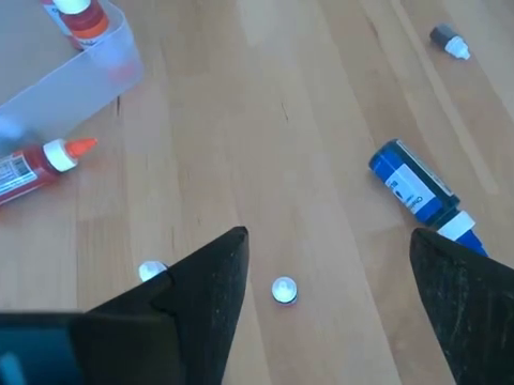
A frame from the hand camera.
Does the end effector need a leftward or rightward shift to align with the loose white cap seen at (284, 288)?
Left.
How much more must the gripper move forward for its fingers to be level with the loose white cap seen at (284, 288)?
About 11.5 cm.
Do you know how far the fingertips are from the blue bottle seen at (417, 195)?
About 19.4 cm.
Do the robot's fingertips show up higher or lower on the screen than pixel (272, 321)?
Higher.
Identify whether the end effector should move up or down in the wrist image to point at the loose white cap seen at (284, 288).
Down.
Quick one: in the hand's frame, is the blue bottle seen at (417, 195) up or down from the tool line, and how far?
Down 4.5 cm.
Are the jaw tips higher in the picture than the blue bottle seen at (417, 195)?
No.
